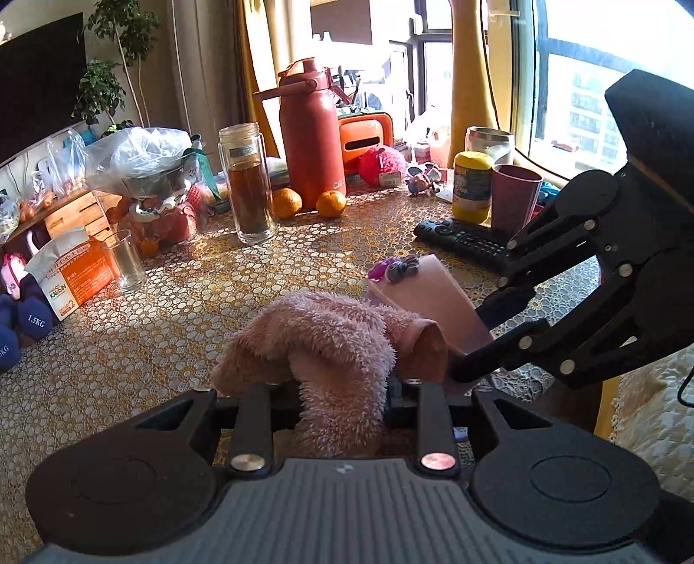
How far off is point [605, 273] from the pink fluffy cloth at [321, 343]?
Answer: My estimate is 143 mm.
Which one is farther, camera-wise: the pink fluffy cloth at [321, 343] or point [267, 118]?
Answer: Farther: point [267, 118]
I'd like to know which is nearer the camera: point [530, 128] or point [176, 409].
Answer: That's point [176, 409].
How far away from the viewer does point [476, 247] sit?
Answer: Estimated at 400 mm.
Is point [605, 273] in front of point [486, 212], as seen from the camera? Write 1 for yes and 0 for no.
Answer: 1
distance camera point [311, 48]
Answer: It's roughly 1473 mm from the lens.
